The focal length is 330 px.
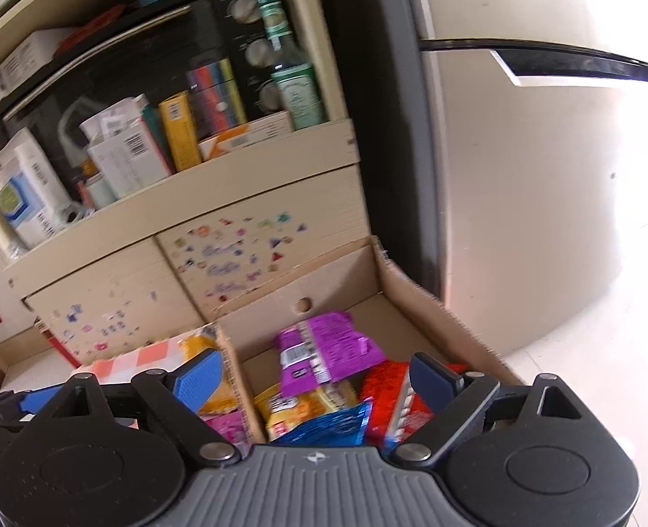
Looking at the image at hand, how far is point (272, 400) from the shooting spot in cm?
27.4

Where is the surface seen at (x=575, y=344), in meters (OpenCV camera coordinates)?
(0.542, 0.165, 0.545)

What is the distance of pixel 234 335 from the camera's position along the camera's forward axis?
33.6cm

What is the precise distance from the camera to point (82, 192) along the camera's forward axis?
0.335 metres

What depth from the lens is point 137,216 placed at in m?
0.353

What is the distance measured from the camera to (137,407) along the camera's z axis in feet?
0.252

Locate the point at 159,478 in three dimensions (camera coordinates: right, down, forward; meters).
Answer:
(-0.028, 0.037, 0.043)

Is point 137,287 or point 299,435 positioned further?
point 137,287

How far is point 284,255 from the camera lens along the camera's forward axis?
43.7 cm

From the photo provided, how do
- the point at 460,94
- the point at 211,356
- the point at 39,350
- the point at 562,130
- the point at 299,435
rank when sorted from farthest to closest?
the point at 39,350 > the point at 562,130 > the point at 460,94 > the point at 299,435 > the point at 211,356

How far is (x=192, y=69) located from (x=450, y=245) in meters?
0.391

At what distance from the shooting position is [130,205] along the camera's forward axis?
0.343 m

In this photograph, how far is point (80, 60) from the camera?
270 mm

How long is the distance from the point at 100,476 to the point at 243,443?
0.260 m

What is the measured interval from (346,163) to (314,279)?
0.483 feet

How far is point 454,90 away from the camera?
265mm

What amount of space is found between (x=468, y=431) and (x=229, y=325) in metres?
0.295

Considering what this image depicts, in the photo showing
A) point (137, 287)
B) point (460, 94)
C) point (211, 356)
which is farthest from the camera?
point (137, 287)

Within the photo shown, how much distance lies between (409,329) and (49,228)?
48.3cm

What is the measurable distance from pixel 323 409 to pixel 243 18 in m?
0.447

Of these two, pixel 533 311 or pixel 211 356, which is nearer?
pixel 211 356

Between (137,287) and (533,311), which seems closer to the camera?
(137,287)

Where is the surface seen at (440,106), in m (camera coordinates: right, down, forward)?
(0.110, -0.149, 0.276)
